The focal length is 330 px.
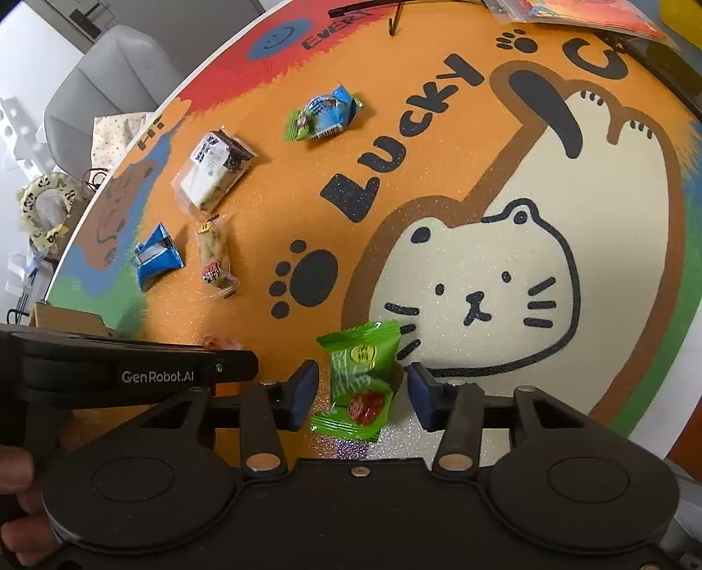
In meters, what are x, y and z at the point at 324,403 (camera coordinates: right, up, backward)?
(-0.020, -0.063, -0.172)

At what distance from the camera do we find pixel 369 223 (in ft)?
0.65

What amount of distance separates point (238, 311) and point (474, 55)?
27.7 cm

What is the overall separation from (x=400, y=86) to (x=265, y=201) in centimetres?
14.1

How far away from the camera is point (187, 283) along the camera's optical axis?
0.23 m

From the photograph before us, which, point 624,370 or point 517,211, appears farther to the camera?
point 517,211

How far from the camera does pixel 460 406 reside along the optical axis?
0.08 m

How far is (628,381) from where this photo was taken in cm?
12.6

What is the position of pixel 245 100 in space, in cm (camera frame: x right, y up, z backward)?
(-12.0, 19.6, -28.4)

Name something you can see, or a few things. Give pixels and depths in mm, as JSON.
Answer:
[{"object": "green plum candy packet", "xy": [360, 377], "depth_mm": 130}]

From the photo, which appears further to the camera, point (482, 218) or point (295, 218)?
point (295, 218)

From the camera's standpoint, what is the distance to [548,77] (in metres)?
0.18

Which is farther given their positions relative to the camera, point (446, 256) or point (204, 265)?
point (204, 265)

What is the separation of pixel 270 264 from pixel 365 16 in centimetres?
30.6

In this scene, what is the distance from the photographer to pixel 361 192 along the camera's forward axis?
20.5cm

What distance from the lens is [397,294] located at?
179 mm

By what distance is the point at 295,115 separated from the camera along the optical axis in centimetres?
22.3

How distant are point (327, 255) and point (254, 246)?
59 millimetres
